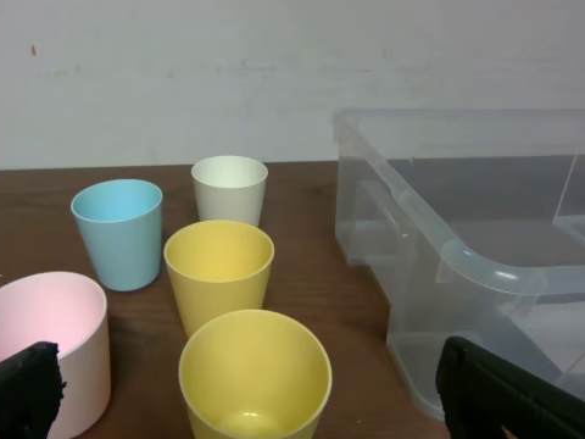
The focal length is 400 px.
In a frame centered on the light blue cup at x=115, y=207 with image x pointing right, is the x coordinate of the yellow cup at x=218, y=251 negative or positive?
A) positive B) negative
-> A
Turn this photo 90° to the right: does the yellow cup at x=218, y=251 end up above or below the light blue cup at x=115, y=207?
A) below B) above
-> A
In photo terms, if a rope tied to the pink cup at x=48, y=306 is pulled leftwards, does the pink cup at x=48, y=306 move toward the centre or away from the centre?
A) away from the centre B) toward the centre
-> A
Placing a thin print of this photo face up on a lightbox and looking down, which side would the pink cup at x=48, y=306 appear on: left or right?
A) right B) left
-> B
